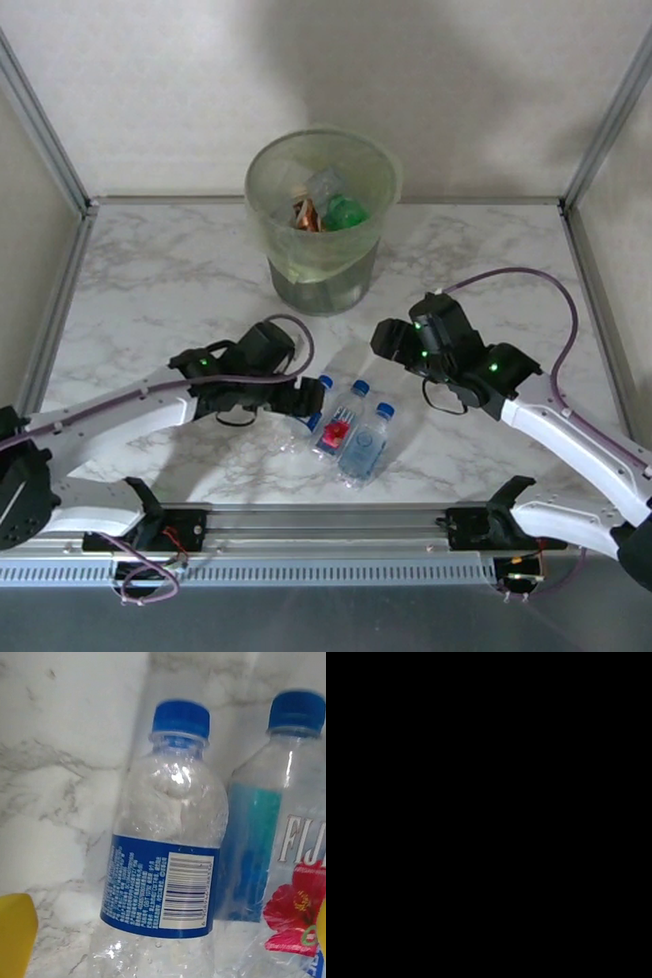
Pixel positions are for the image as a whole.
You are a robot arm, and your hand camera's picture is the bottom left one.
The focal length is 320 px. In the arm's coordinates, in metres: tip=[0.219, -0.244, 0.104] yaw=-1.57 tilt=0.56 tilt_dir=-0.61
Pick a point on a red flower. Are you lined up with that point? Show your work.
Red flower: at (286, 913)
Going straight down, the gripper lands at: (143, 875)
Error right in the picture ≈ 0.075 m
Error up in the picture ≈ -0.026 m
Picture right, in the arm's axes = (cos(yaw), sin(yaw)) = (cos(-1.57), sin(-1.57)) = (0.001, -1.000)
Picture up, in the arm's axes = (-sin(yaw), cos(yaw)) = (1.000, 0.001)
Move = error right × picture right + error up × picture up = 0.075 × (0.001, -1.000) + (-0.026) × (1.000, 0.001) = (-0.026, -0.075) m
Target = tip + move = (0.219, -0.244) + (-0.026, -0.075) = (0.193, -0.319) m
Distance to move = √((-0.026)² + (-0.075)²) = 0.079 m
Lined up (within 0.02 m)? 0.079 ≥ 0.02, so no
